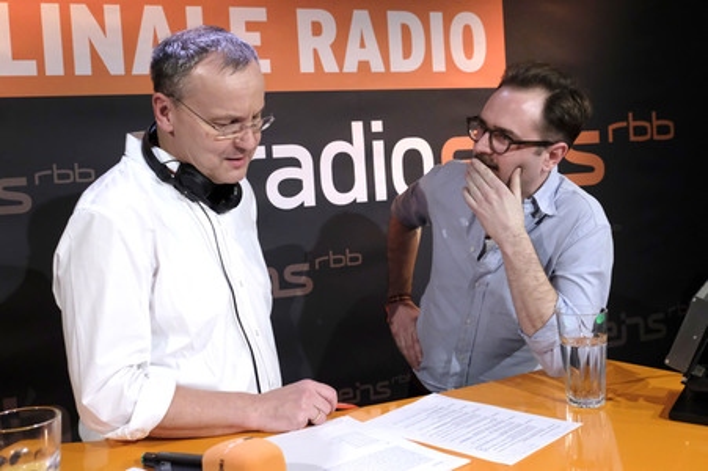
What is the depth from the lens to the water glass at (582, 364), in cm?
97.2
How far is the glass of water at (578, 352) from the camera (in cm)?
97.2
